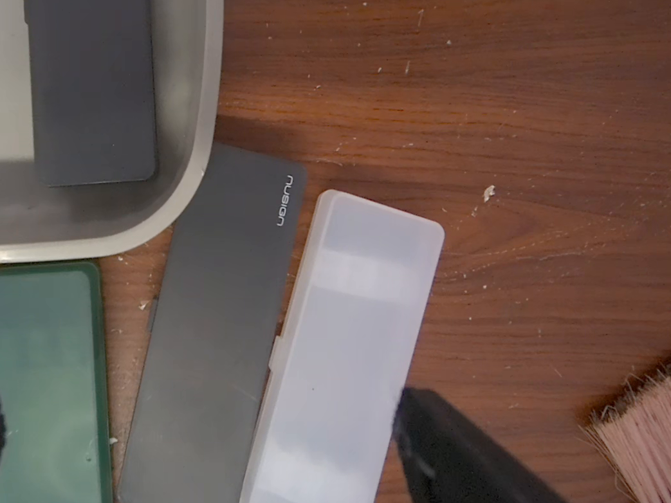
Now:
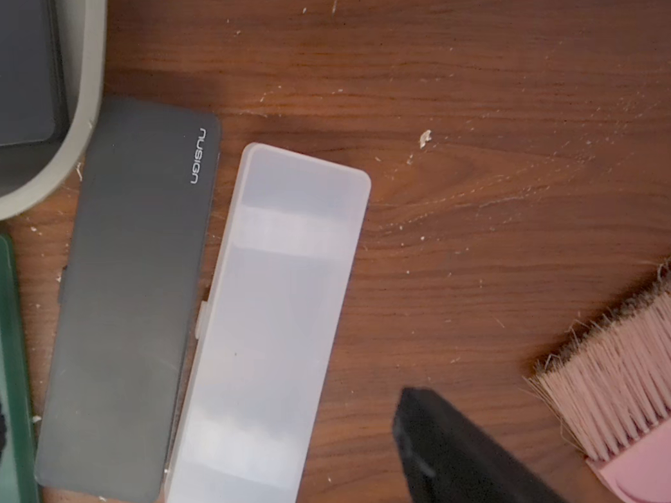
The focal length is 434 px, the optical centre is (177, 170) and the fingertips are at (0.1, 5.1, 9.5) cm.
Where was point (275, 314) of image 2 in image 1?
[349, 352]
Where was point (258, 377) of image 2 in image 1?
[331, 412]
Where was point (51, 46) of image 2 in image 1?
[151, 92]
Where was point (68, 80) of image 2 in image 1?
[164, 124]
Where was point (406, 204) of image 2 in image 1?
[471, 253]
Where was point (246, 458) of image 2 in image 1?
[316, 490]
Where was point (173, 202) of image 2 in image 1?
[258, 242]
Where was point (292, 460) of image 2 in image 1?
[361, 495]
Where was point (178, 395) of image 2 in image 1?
[254, 425]
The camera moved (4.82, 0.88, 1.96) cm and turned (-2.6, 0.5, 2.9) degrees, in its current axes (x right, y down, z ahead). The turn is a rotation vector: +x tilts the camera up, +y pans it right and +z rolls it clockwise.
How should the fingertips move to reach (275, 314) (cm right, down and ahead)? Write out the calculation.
Same point in image 1: (349, 352)
Lens distortion: small
With the camera's turn undone = (349, 352) rotated by (2.6, -0.5, -2.9) degrees = (350, 320)
Parallax in x = 350 - 275 = 75 px
Pixels from centre = 350 - 177 = 173 px
Depth = (focal length × move right - pixels from centre × move ahead) / parallax = (434 × 4.82 - 173 × 1.96) / 75 = (2091.88 - 339.08) / 75 = 1752.8 / 75 = 23.4 cm
Right of the camera ≈ 5.2 cm
Down from the camera ≈ 7.2 cm
Offset = (right, down, depth) - fingertips = (5.2, 7.2, 23.4) - (0.1, 5.1, 9.5) = (5.1, 2.1, 13.9) cm
Would closing now pinch that exact spot? no
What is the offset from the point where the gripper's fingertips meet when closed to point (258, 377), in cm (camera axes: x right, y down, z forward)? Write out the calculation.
Same point in image 1: (331, 412)
Lens distortion: small
With the camera's turn undone = (331, 412) rotated by (2.6, -0.5, -2.9) degrees = (334, 378)
Parallax in x = 334 - 258 = 76 px
Pixels from centre = 334 - 177 = 157 px
Depth = (focal length × move right - pixels from centre × move ahead) / parallax = (434 × 4.82 - 157 × 1.96) / 76 = (2091.88 - 307.72) / 76 = 1784.16 / 76 = 23.5 cm
Right of the camera ≈ 4.3 cm
Down from the camera ≈ 10.4 cm
Offset = (right, down, depth) - fingertips = (4.3, 10.4, 23.5) - (0.1, 5.1, 9.5) = (4.2, 5.3, 14.0) cm
Would closing now pinch that exact spot? no
